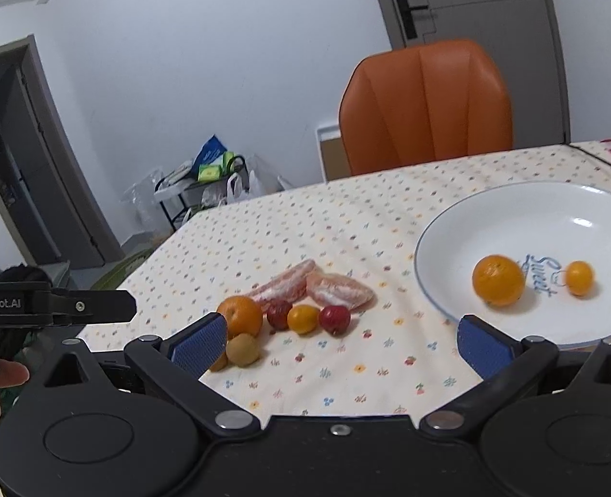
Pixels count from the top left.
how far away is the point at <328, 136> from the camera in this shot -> 1853mm
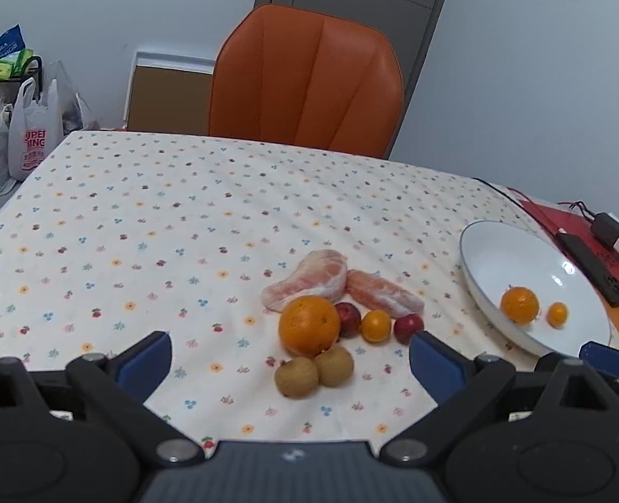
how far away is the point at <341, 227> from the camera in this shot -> 412mm
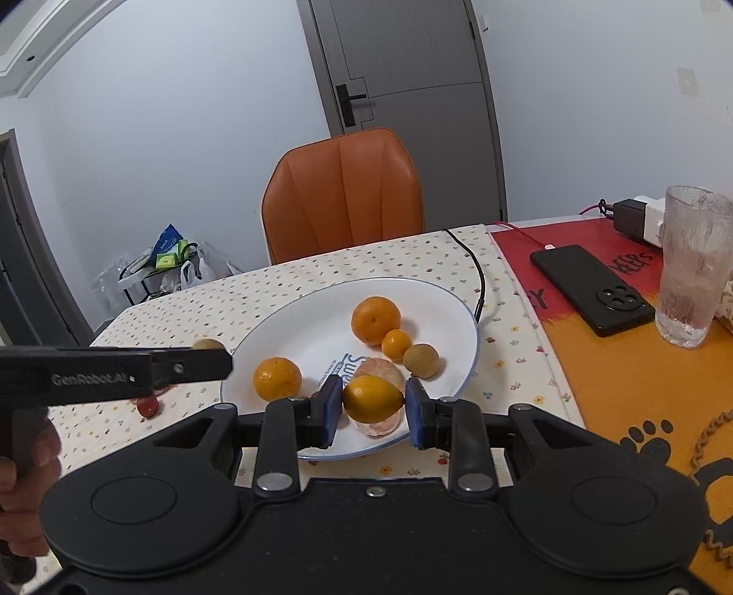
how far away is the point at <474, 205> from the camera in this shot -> 1864mm
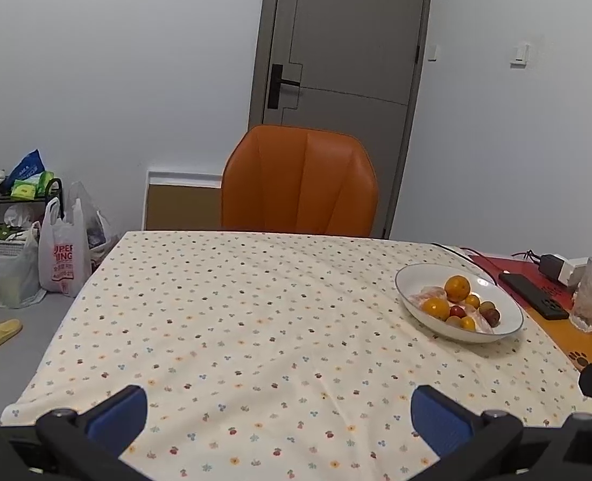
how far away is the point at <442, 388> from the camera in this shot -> 411mm
